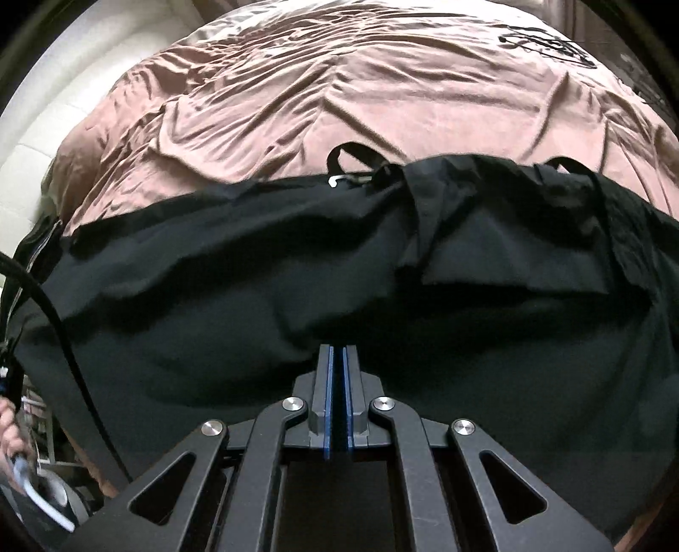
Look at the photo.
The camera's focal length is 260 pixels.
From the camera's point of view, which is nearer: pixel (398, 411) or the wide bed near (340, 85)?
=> Pixel (398, 411)
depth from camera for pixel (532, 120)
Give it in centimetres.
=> 16.5cm
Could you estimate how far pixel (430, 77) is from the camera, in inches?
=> 8.4in
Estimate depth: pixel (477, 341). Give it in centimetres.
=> 12.2cm
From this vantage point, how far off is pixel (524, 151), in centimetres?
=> 15.9cm
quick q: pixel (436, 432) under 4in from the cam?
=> Yes
